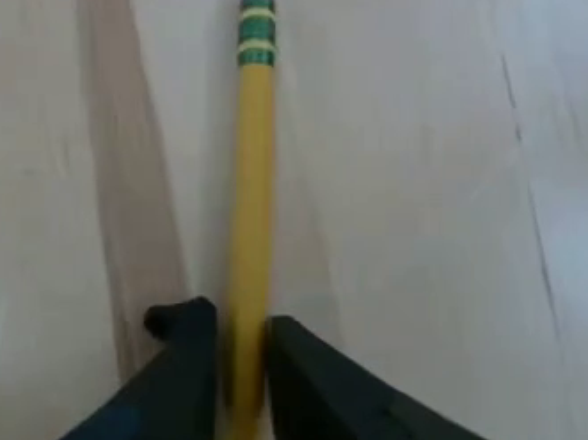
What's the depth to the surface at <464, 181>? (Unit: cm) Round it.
11 cm
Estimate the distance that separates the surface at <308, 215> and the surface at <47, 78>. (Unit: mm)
48 mm
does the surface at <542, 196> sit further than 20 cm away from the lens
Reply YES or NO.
NO
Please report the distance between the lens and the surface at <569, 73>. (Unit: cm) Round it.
11 cm
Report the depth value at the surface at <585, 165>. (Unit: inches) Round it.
4 in
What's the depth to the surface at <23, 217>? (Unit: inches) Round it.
3 in
